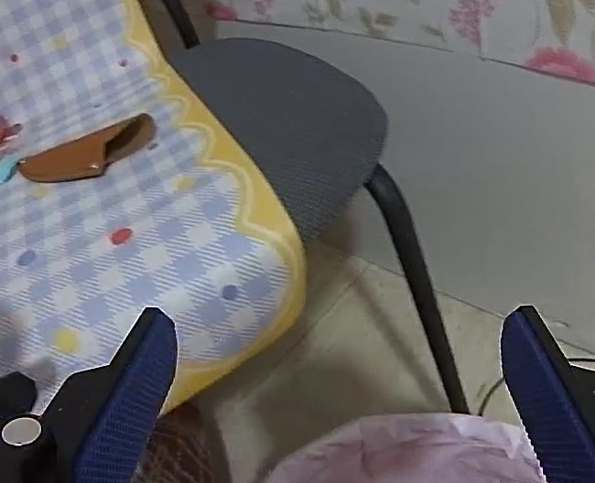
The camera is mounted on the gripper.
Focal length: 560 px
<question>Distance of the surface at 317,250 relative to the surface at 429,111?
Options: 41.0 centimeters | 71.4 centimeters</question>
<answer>41.0 centimeters</answer>
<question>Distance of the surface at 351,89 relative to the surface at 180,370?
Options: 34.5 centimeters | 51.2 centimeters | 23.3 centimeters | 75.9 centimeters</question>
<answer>23.3 centimeters</answer>
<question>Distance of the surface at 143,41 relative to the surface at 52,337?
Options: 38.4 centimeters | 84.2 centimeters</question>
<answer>38.4 centimeters</answer>
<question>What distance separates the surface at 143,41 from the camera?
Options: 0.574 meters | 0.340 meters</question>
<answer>0.574 meters</answer>
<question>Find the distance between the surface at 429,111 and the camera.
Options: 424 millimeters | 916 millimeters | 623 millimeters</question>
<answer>623 millimeters</answer>
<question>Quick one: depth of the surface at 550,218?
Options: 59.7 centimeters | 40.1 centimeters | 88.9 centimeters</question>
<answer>59.7 centimeters</answer>
